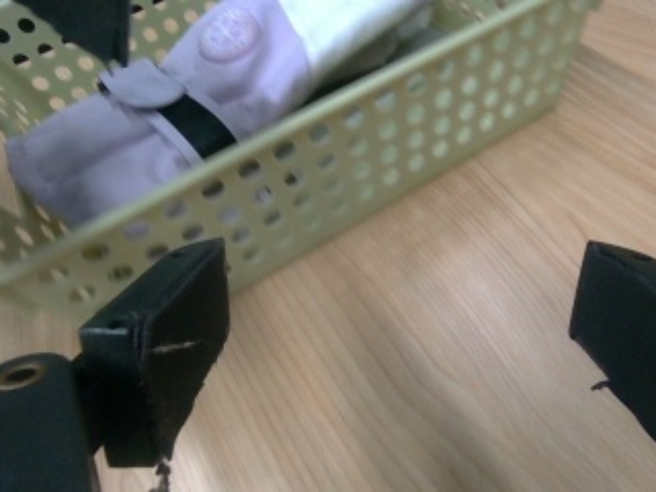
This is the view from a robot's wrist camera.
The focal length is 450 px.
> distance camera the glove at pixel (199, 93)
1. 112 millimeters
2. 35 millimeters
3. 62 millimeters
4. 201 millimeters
4
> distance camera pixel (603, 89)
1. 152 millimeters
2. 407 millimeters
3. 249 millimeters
3
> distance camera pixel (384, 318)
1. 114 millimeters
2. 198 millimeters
2
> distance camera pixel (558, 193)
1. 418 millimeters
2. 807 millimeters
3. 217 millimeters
3
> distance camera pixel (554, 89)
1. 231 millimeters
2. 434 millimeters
1
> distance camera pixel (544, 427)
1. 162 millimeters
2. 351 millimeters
1
